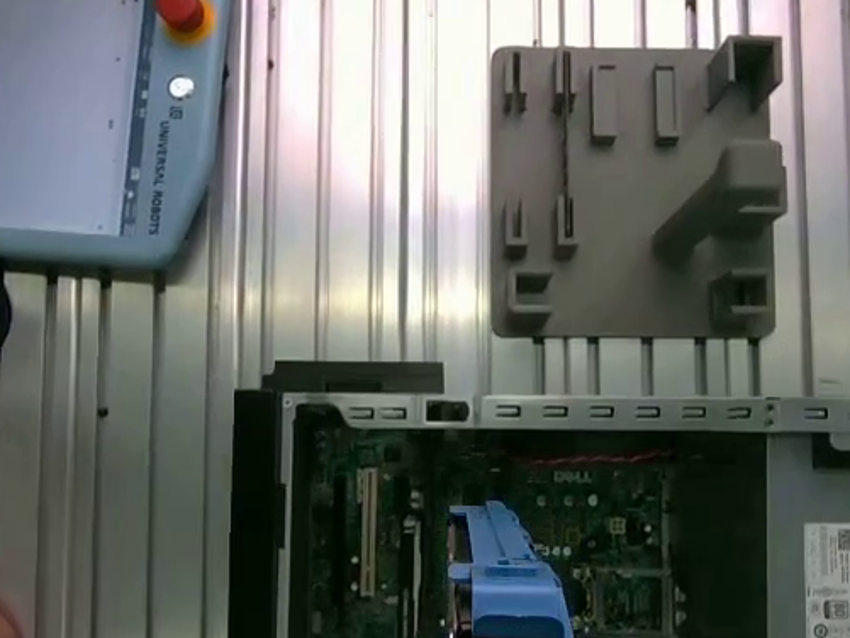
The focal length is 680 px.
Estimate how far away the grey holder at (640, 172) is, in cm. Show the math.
Physical size ≈ 21.5 cm
Opposite edges: (637, 50), (637, 336)
Size in the image = 336 - 50 = 286 px
Distance = focal length * physical size / size in the image = 680 * 21.5 / 286 = 51.1 cm
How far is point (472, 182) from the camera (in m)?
0.50
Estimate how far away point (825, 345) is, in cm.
49.5
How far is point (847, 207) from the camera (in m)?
0.50
